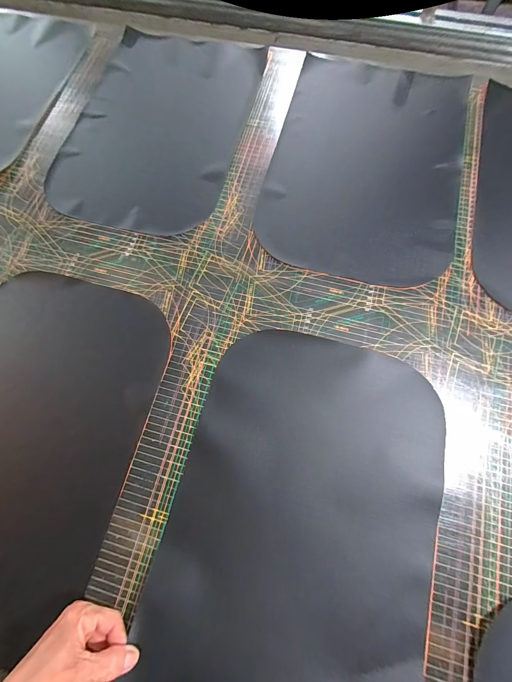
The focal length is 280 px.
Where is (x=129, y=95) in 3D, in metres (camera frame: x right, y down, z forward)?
(-0.251, -0.489, 0.563)

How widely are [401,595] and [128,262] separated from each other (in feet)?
1.907

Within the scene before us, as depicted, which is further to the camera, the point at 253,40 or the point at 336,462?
the point at 253,40

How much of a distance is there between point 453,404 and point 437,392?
2.3 centimetres

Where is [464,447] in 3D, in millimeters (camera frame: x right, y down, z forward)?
(274, 141, 378)

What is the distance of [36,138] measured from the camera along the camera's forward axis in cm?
51.9

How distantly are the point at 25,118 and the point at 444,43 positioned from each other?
0.877 metres

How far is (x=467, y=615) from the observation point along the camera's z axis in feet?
1.081

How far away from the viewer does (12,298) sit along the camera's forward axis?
45.1 cm

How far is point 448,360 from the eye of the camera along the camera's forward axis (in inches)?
16.12

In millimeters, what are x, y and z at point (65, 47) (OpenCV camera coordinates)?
(-412, -631, 609)

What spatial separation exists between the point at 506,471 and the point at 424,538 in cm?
13.8

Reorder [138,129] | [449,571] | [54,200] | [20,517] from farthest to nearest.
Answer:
1. [138,129]
2. [54,200]
3. [20,517]
4. [449,571]

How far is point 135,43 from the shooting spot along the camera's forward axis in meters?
0.582

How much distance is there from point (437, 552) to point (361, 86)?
771 millimetres

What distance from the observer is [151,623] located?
1.076 ft

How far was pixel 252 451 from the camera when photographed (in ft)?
1.297

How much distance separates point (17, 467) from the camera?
16.08 inches

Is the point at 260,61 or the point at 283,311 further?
the point at 260,61

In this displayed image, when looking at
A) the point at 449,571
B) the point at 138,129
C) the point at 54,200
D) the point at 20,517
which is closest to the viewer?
the point at 449,571

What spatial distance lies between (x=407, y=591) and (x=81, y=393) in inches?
19.54

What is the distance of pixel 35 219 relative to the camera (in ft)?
1.588

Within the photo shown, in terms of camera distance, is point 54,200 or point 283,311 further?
point 54,200
